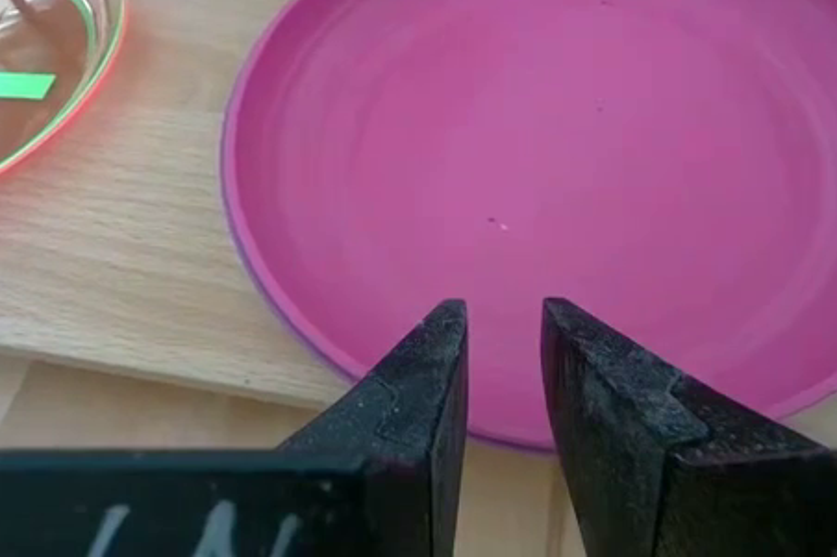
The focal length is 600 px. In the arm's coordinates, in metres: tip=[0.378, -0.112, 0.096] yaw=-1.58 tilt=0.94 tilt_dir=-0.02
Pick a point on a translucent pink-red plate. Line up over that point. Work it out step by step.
Translucent pink-red plate: pixel (586, 102)
Going straight down, the gripper lands at: (490, 401)
Gap right in the image ≈ 0.035 m
Gap up in the image ≈ 0.099 m
Image right, in the arm's axes = (cos(yaw), sin(yaw)) = (cos(-1.58), sin(-1.58)) = (-0.009, -1.000)
Image up, in the arm's axes = (-sin(yaw), cos(yaw)) = (1.000, -0.009)
Move = gap right * image right + gap up * image up = 0.035 * (-0.009, -1.000) + 0.099 * (1.000, -0.009) = (0.099, -0.036) m
Target = tip + move = (0.378, -0.112) + (0.099, -0.036) = (0.477, -0.148) m
Distance to move = sqrt(0.099^2 + (-0.036)^2) = 0.105 m
Lined up before moving (within 0.02 m)? 0.105 >= 0.02, so no
